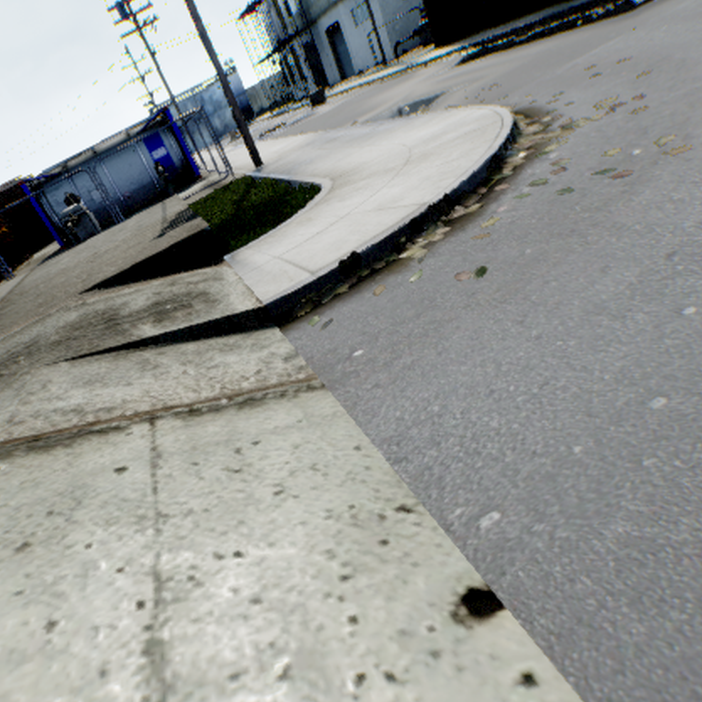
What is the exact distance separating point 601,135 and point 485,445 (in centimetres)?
506

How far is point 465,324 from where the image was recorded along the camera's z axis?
392cm

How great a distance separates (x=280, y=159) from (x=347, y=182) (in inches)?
326

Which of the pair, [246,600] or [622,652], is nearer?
[622,652]

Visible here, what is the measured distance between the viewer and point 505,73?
44.7 feet

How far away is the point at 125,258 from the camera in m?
8.39

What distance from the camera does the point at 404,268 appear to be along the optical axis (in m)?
5.29

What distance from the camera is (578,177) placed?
562cm

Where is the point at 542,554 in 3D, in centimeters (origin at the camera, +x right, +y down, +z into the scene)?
(72, 79, 210)

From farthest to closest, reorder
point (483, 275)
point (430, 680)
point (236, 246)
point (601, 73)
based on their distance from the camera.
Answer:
point (601, 73) > point (236, 246) > point (483, 275) > point (430, 680)

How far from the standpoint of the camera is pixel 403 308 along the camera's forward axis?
452 centimetres

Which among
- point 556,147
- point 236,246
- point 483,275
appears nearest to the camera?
point 483,275

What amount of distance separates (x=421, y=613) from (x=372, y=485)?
0.83 metres

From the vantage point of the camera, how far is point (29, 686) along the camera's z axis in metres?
1.66

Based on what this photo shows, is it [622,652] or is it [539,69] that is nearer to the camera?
[622,652]

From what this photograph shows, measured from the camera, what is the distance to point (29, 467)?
9.96ft

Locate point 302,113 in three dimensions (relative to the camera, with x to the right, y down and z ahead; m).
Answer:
(-3.48, -15.53, 37.15)

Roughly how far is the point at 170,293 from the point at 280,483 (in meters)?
4.35

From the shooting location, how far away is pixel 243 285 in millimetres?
6198

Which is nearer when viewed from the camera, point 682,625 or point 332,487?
point 682,625

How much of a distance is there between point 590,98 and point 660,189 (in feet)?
13.8

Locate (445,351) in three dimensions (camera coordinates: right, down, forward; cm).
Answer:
(60, 2, 370)

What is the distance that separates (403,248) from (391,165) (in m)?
3.48
